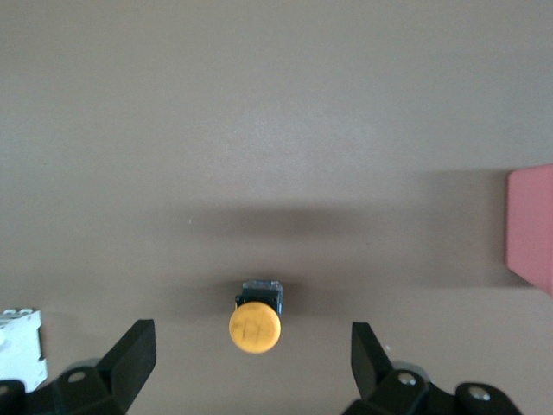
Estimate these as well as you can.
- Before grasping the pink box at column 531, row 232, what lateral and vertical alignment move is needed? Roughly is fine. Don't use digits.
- right: twenty-two centimetres, up: three centimetres
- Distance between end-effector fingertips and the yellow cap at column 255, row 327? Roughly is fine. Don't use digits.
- nine centimetres
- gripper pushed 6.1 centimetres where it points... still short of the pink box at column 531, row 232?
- yes
